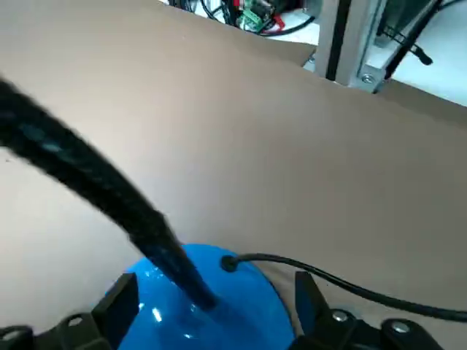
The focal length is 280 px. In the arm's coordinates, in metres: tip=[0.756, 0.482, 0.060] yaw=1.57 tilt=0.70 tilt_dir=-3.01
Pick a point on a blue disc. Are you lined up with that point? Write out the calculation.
Blue disc: at (248, 313)
Spot straight below the gripper: (225, 283)
Error right in the image ≈ 0.013 m
Error up in the image ≈ -0.018 m
Image right, in the arm's axes = (cos(yaw), sin(yaw)) = (cos(1.57), sin(1.57)) = (0.001, 1.000)
Image up, in the arm's axes = (-sin(yaw), cos(yaw)) = (-1.000, 0.001)
Move = error right × image right + error up × image up = 0.013 × (0.001, 1.000) + (-0.018) × (-1.000, 0.001) = (0.018, 0.013) m
Target = tip + move = (0.756, 0.482) + (0.018, 0.013) = (0.774, 0.495) m
Distance to move = √(0.018² + 0.013²) = 0.022 m
Lined up (within 0.02 m)? 0.022 ≥ 0.02, so no
